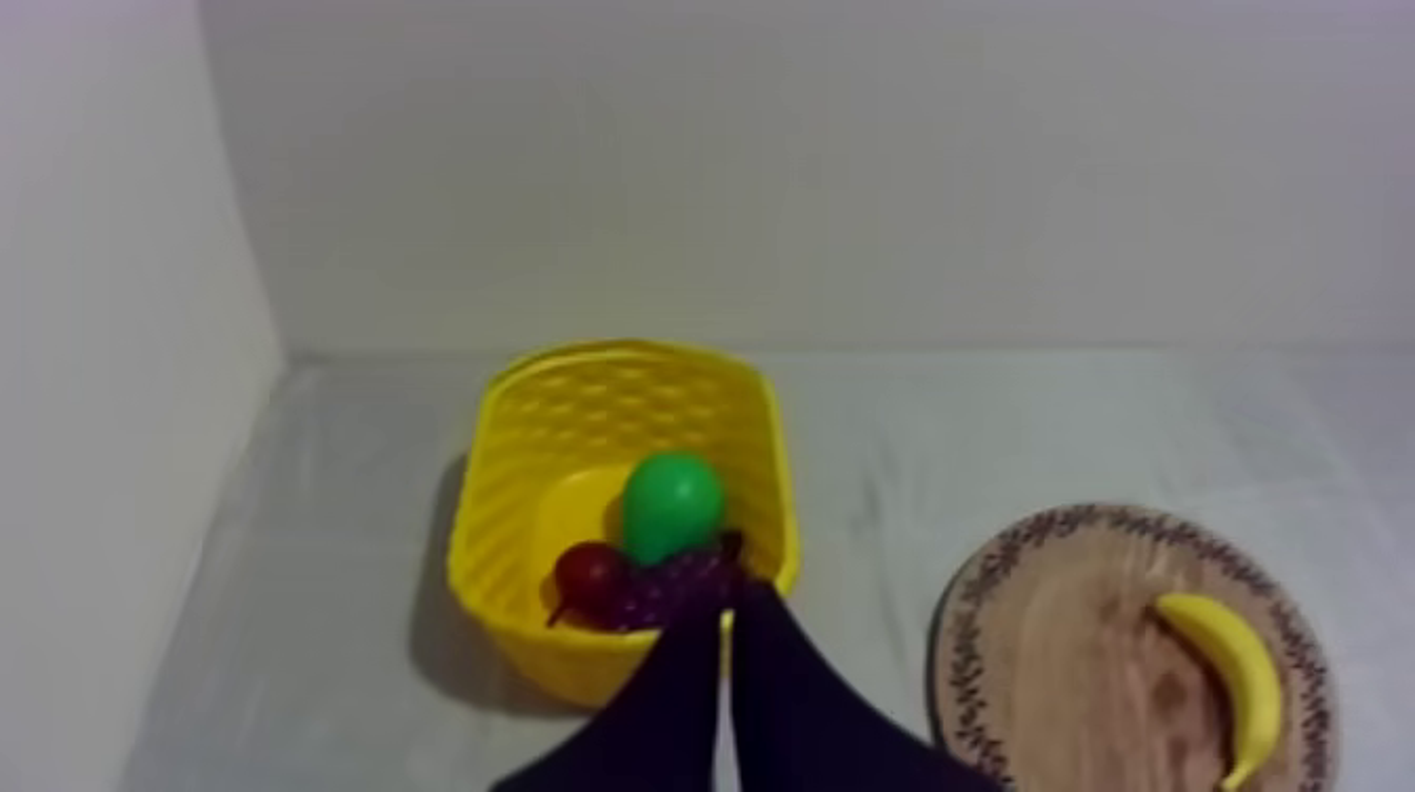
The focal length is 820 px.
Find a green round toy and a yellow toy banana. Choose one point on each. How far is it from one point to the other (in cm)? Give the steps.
Green round toy: pixel (674, 502), depth ≈ 53.4 cm
Yellow toy banana: pixel (1197, 614), depth ≈ 50.1 cm
Gap in the image plane ≈ 38.7 cm
Depth gap = 53.4 − 50.1 = 3.3 cm
Total distance = √(gap in the image plane² + depth gap²) = √(38.7² + 3.3²) = 38.8 cm
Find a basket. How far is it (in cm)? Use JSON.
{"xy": [592, 405], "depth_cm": 58.1}
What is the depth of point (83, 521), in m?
0.398
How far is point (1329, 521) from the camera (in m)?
0.590
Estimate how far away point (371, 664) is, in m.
0.495
